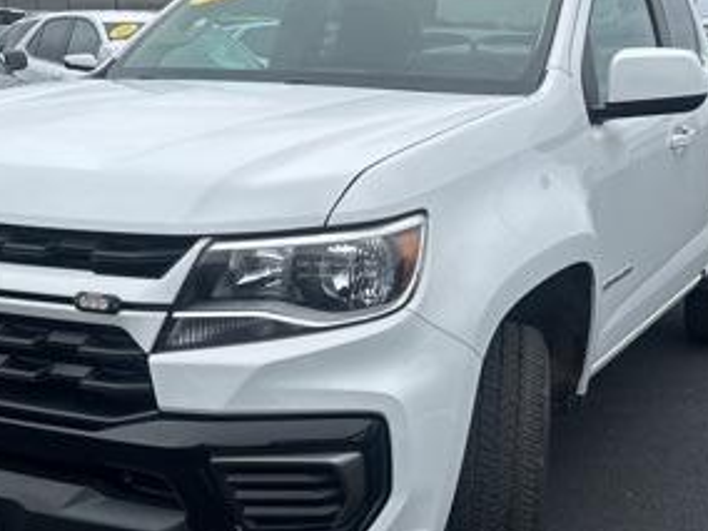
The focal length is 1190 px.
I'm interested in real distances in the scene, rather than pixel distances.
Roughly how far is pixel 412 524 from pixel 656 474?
2.03 metres

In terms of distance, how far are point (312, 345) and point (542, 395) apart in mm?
771

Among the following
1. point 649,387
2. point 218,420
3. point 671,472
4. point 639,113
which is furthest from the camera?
point 649,387

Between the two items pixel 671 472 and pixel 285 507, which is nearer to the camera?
pixel 285 507

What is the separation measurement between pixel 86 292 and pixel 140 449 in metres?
0.32

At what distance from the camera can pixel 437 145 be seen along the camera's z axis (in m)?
2.57

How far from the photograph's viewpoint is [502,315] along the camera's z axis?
2.60 metres

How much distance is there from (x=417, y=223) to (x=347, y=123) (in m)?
0.45

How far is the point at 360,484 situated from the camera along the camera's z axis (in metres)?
2.27

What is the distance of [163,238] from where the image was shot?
2254 mm

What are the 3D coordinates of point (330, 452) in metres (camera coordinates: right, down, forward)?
(-0.05, 0.35, 2.24)

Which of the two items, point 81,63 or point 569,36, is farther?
point 81,63

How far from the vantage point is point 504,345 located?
108 inches

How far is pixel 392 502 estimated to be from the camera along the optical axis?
2.33 m

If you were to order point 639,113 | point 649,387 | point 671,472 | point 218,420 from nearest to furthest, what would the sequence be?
point 218,420 < point 639,113 < point 671,472 < point 649,387

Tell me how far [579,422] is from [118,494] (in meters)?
2.67

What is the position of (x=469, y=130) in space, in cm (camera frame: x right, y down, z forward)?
(26, -31, 271)

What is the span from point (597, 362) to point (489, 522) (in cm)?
101

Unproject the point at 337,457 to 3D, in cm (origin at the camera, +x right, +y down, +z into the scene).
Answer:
(-3, 36, 224)

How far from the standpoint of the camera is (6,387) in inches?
94.6

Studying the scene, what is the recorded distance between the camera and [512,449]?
105 inches

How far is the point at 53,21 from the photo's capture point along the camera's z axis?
13585 millimetres

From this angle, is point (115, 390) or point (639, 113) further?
point (639, 113)
